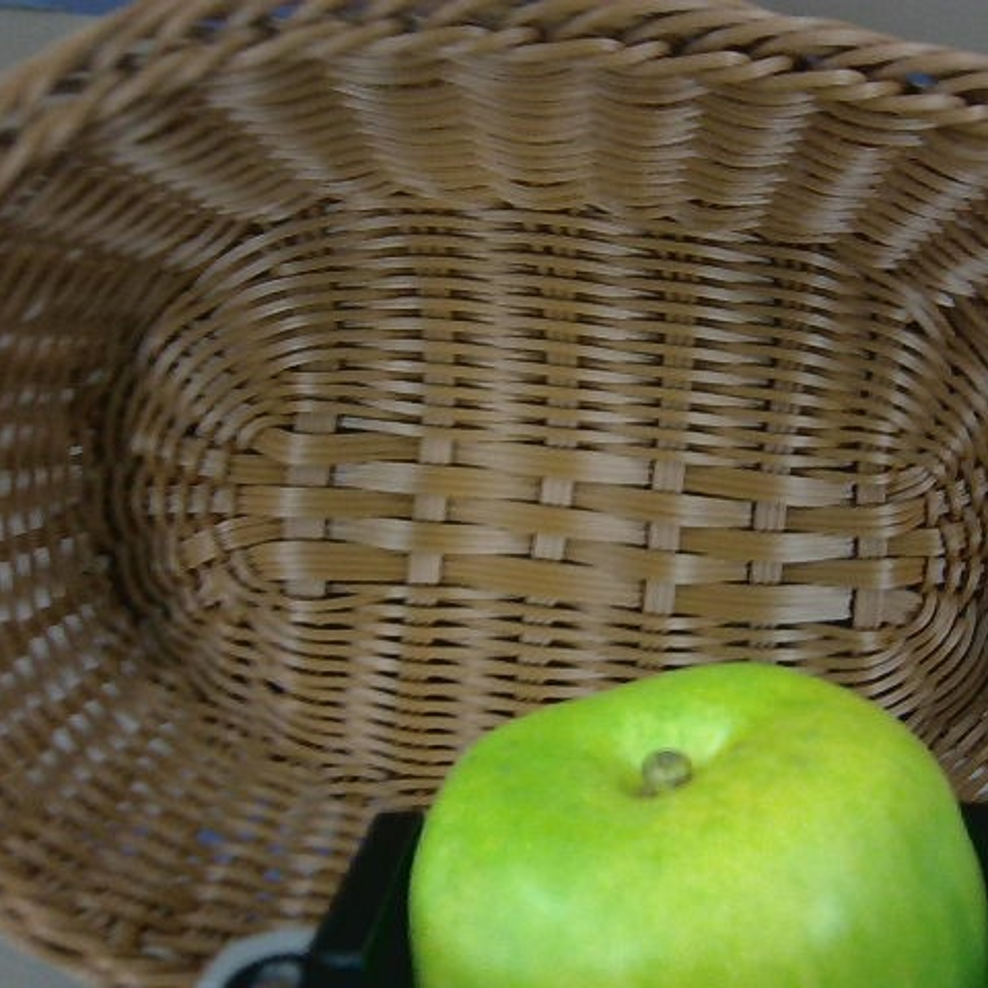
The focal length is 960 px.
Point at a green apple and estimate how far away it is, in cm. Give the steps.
Pixel: (735, 824)
Edge pixels: (427, 825), (962, 825)
Size in the image = 962 - 427 = 535 px
True size ≈ 7.7 cm
Distance from the camera = focal length · true size / size in the image = 960 · 7.7 / 535 = 13.8 cm
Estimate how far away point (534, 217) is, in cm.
25.9
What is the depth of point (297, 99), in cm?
21.0
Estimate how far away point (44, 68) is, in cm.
18.8
